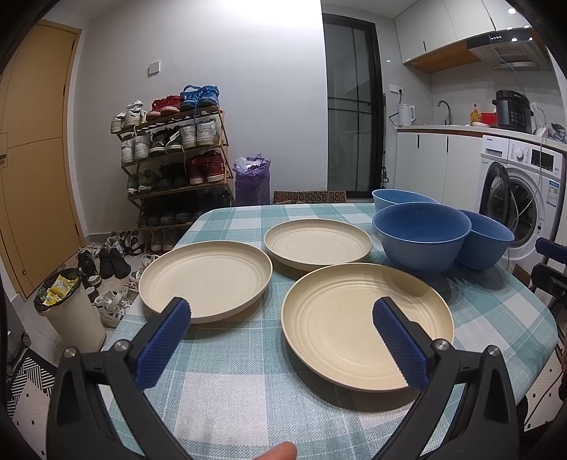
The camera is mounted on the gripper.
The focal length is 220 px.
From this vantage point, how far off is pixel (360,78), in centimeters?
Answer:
167.9 centimeters.
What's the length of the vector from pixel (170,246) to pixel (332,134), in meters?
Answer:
1.731 meters.
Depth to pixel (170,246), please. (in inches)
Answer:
50.9 inches.
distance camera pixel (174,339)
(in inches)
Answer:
3.3 inches.
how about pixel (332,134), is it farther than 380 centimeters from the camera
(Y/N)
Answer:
N.
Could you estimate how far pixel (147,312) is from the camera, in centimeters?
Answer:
23.7 centimeters.
